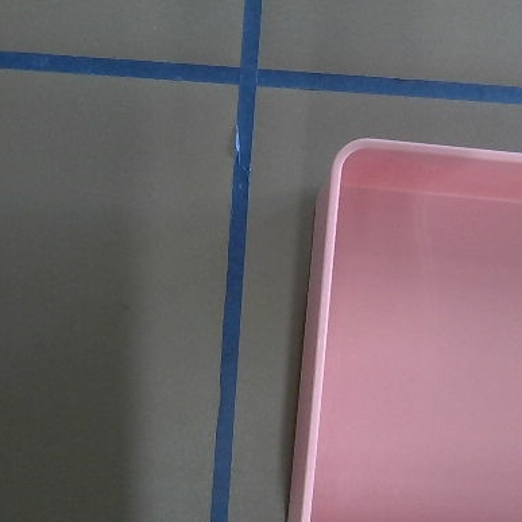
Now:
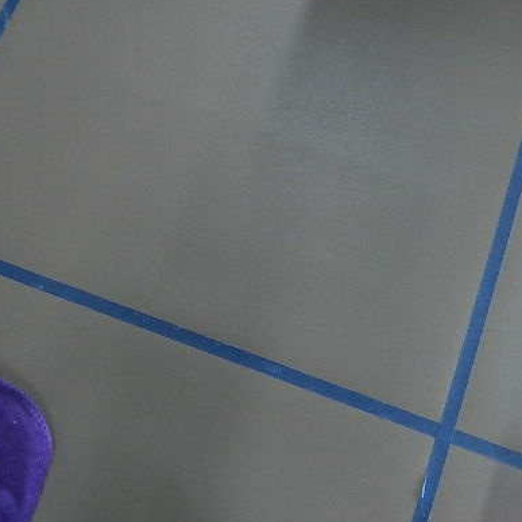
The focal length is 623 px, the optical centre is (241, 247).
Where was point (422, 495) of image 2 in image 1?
[238, 148]
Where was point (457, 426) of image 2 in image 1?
[260, 66]
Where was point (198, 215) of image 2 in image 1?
out of view
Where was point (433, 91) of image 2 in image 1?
out of view
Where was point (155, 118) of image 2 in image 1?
out of view
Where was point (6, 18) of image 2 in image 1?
out of view
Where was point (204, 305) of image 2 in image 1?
out of view
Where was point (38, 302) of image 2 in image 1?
out of view
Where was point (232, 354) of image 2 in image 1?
out of view
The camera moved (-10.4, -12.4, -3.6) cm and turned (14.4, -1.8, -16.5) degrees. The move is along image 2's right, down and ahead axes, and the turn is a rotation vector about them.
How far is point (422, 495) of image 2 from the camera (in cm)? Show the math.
In image 1: (238, 148)
Lens distortion: small
Corrected for the turn = (238, 148) rotated by (-14.4, 1.8, 16.5) degrees = (263, 309)
Disparity in y = 309 - 495 = -186 px
Pixels from centre = 309 - 247 = 62 px
Depth = (focal length × move down - pixels from centre × move ahead) / disparity = (623 × (-12.4) - 62 × (-3.6)) / (-186) = (-7725.2 - (-223.2)) / (-186) = -7502 / (-186) = 40.3 cm
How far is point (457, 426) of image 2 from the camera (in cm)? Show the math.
In image 1: (260, 66)
Lens distortion: small
Corrected for the turn = (260, 66) rotated by (-14.4, 1.8, 16.5) degrees = (305, 240)
Disparity in y = 240 - 426 = -186 px
Pixels from centre = 240 - 247 = -7 px
Depth = (focal length × move down - pixels from centre × move ahead) / disparity = (623 × (-12.4) - (-7) × (-3.6)) / (-186) = (-7725.2 - 25.2) / (-186) = -7750.4 / (-186) = 41.7 cm
